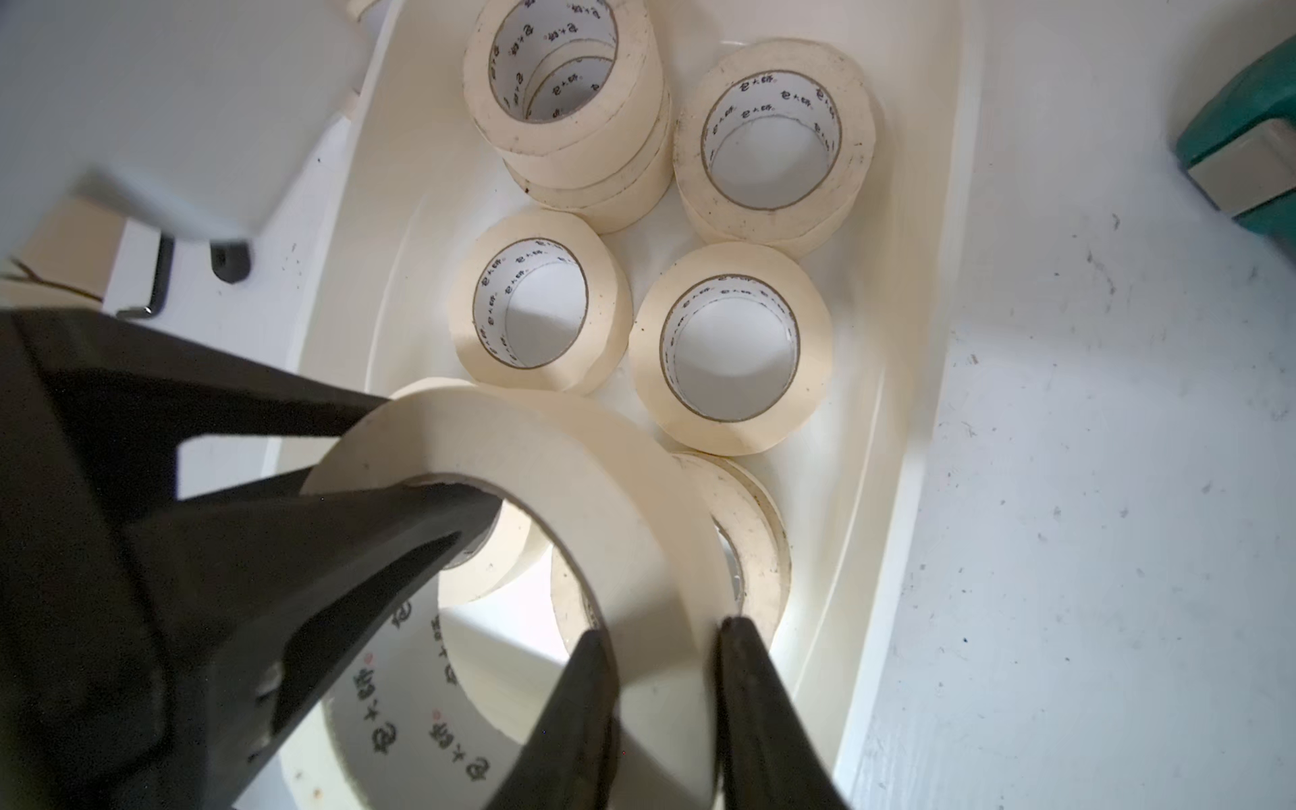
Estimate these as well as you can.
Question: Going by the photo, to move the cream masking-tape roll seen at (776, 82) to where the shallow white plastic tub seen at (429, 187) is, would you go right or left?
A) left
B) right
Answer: A

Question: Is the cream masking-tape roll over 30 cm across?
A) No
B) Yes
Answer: A

